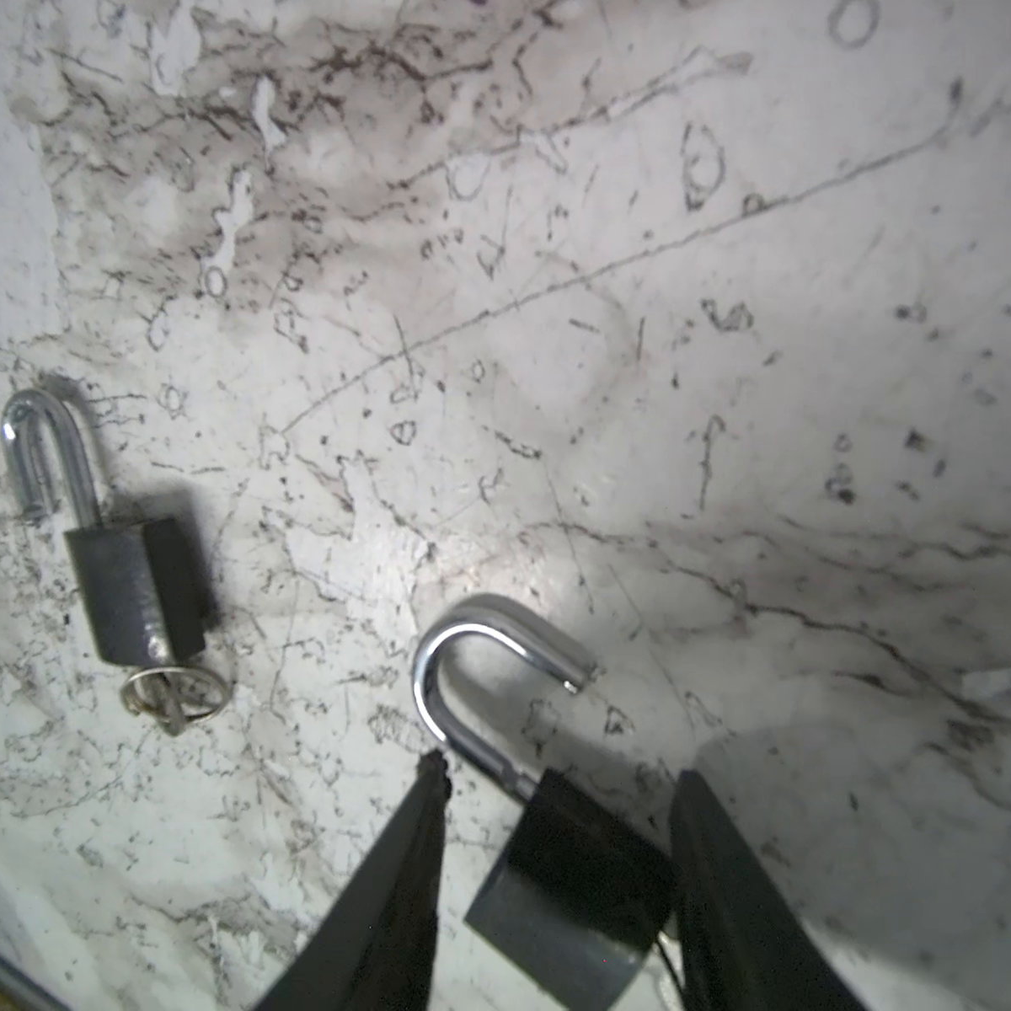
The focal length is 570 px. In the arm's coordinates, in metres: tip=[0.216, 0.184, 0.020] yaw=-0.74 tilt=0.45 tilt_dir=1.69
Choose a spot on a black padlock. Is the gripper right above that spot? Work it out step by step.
Black padlock: at (566, 885)
Where the gripper would land: (564, 795)
Error right in the image ≈ 0.002 m
Error up in the image ≈ -0.013 m
Image right, in the arm's axes = (cos(yaw), sin(yaw)) = (cos(-0.74), sin(-0.74)) = (0.738, -0.674)
Image up, in the arm's axes = (-sin(yaw), cos(yaw)) = (0.674, 0.738)
Move = error right × image right + error up × image up = 0.002 × (0.738, -0.674) + (-0.013) × (0.674, 0.738) = (-0.007, -0.011) m
Goal = tip + move = (0.216, 0.184) + (-0.007, -0.011) = (0.209, 0.173) m
Length of the move = √((-0.007)² + (-0.011)²) = 0.013 m
Lined up (within 0.02 m)? 0.013 < 0.02, so yes
